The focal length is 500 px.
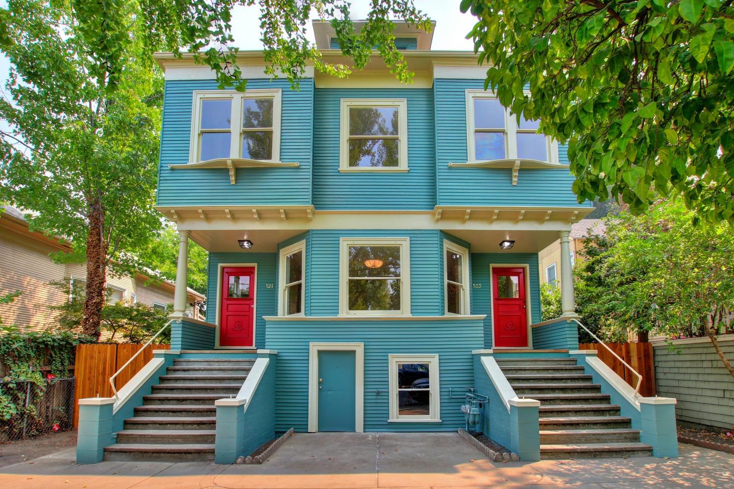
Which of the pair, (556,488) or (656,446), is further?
(656,446)

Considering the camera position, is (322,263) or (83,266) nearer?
(322,263)

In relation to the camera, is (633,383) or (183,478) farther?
(633,383)

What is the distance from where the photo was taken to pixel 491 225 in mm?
10175

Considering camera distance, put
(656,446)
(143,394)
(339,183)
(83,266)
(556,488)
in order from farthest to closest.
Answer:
(83,266)
(339,183)
(143,394)
(656,446)
(556,488)

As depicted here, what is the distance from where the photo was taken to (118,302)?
1416 cm

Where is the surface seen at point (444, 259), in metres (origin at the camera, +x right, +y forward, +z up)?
(1.56, 10.19, -0.31)

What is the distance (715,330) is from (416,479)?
6.60m

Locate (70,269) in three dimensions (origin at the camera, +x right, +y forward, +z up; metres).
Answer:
(-9.32, 15.88, -0.79)

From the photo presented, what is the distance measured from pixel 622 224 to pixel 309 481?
7.81 metres

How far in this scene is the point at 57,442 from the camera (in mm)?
8849

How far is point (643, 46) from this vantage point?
4.14 m

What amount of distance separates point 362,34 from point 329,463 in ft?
21.1

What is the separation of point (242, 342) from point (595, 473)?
25.5 ft

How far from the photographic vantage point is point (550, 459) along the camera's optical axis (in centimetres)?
707

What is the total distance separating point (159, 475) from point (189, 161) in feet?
19.8

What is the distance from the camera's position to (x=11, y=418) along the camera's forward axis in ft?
28.7

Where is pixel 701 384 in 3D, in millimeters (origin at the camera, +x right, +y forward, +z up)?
(6201, 9346, -2590)

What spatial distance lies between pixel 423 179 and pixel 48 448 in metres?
8.20

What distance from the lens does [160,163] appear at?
407 inches

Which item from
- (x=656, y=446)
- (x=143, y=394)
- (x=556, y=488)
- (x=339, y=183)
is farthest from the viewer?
(x=339, y=183)

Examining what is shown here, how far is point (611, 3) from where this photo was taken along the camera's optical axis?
3912 millimetres

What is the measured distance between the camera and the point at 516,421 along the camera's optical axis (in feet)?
23.0
